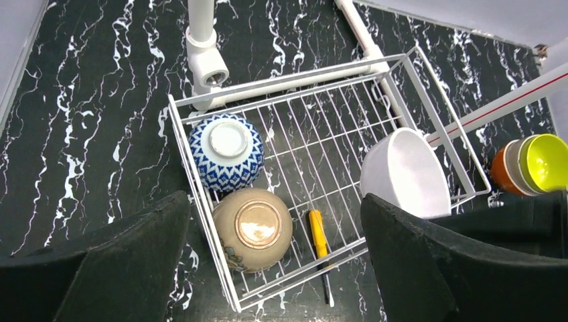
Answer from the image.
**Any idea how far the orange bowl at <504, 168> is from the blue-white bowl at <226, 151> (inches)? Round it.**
21 inches

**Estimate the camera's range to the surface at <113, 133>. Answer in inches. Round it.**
17 inches

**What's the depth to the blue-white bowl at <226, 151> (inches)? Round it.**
15 inches

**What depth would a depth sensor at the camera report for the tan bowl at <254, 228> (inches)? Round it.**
14 inches

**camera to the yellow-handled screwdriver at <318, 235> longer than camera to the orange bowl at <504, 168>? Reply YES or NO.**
NO

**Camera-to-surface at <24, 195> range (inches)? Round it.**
15 inches

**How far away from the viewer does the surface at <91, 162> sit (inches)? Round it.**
16 inches

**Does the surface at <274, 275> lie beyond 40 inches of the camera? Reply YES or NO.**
NO

